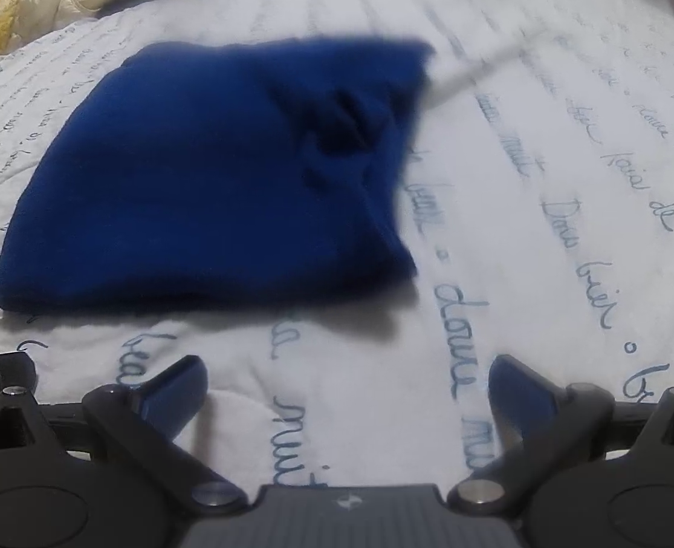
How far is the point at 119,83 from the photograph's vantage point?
25.2cm

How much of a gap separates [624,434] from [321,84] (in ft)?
0.61

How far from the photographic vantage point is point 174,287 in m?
0.17

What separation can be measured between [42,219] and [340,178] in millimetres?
150

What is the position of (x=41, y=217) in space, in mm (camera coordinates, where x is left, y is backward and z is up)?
(149, -190, 27)

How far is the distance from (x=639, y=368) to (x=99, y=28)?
805 mm

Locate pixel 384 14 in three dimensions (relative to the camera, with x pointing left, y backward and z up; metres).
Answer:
(-0.050, -0.436, 0.284)

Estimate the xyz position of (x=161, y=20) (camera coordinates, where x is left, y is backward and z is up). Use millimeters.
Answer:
(251, -532, 354)

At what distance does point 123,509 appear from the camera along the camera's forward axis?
5.0cm

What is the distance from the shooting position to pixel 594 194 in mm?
208

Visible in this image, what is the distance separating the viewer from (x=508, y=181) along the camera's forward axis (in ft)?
0.73

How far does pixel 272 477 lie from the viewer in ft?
0.44

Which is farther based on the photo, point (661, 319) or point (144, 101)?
point (144, 101)

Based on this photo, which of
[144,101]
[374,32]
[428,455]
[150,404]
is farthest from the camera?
[374,32]

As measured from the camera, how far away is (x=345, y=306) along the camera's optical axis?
17.6 centimetres

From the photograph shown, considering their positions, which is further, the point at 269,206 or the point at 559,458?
the point at 269,206

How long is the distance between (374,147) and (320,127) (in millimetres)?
26

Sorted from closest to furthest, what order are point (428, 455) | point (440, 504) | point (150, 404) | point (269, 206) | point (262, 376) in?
point (440, 504)
point (150, 404)
point (428, 455)
point (262, 376)
point (269, 206)

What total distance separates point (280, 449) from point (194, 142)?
15.1 cm

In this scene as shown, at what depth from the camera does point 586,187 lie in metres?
0.21

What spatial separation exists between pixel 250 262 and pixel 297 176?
0.155 ft

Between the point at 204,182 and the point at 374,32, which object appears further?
the point at 374,32

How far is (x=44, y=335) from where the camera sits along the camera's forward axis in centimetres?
17.9
